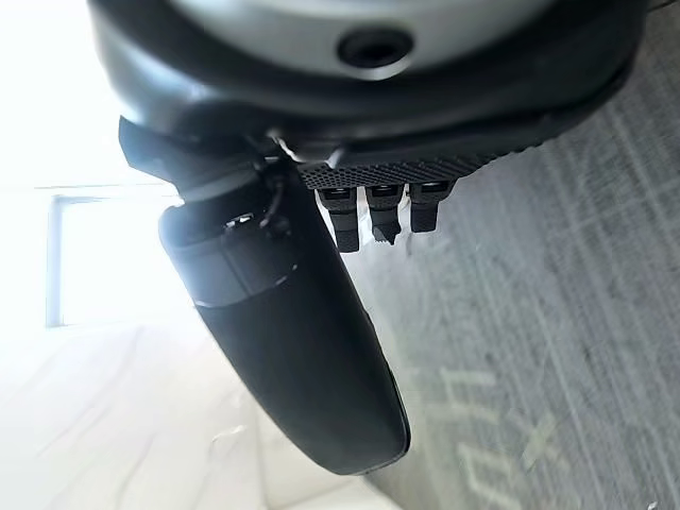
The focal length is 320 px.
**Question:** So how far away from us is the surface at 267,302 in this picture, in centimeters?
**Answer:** 7.2 centimeters

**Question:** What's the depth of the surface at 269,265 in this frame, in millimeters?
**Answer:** 71 millimeters

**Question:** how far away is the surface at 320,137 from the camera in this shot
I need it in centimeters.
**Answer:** 6.1 centimeters

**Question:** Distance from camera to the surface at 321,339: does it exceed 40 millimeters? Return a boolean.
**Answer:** true

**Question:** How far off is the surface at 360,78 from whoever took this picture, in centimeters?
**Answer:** 5.3 centimeters

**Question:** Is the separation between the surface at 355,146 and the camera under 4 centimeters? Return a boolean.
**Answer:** false

